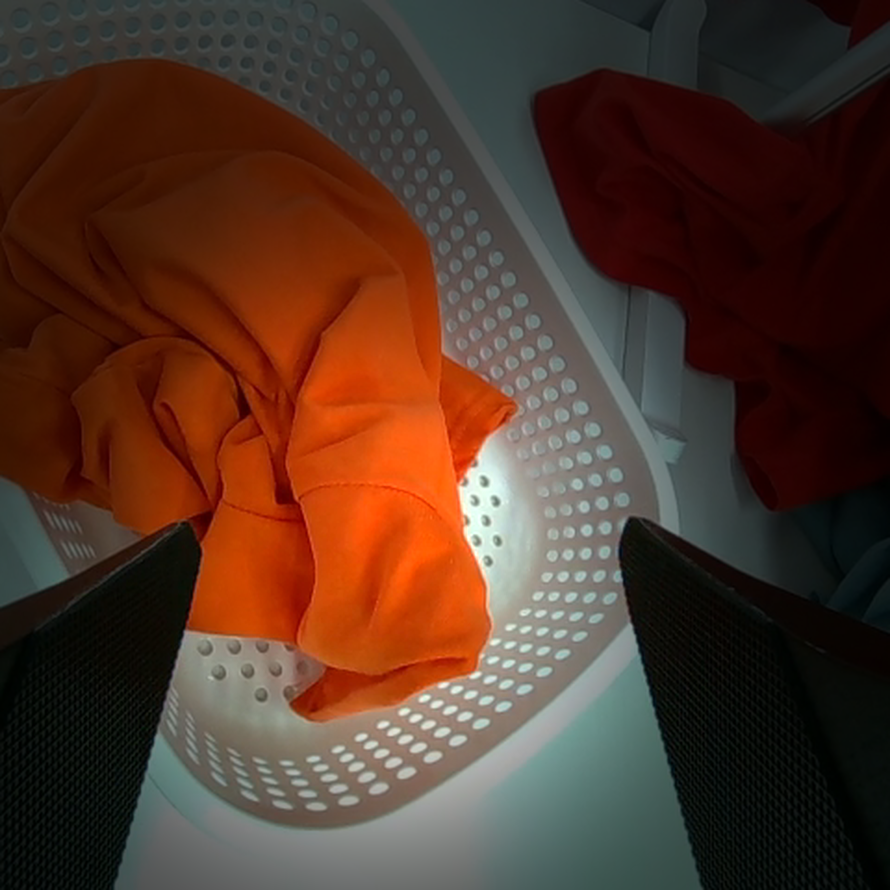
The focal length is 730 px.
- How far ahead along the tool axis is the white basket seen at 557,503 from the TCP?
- around 0.130 m
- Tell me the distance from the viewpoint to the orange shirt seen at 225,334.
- around 0.262 m
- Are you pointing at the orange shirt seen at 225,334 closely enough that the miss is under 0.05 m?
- no
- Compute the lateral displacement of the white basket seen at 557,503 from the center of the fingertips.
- 0.074 m right
